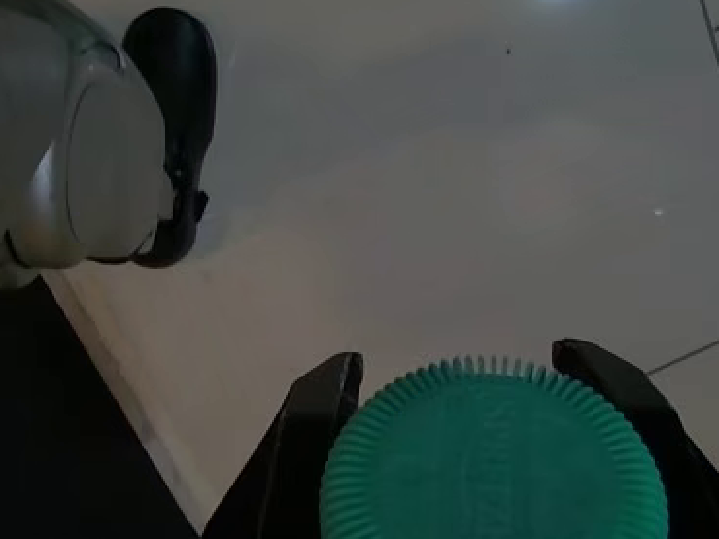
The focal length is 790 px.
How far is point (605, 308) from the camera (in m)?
0.67
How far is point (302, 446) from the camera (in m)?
0.08
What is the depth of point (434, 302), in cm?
65.3
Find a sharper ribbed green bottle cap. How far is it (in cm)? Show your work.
Pixel: (496, 504)
Edges: (323, 535), (665, 535)
Span in pixels = 665 − 323 = 342 px
Real span ≈ 2.9 cm
Distance from the camera = focal length × real span / span in pixels = 790 × 2.9 / 342 = 6.7 cm
